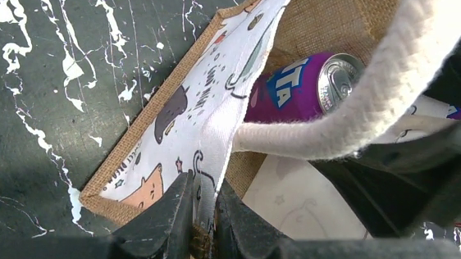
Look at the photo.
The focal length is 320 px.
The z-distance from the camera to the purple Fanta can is 22 cm.
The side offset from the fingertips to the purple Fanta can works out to 7 cm right.
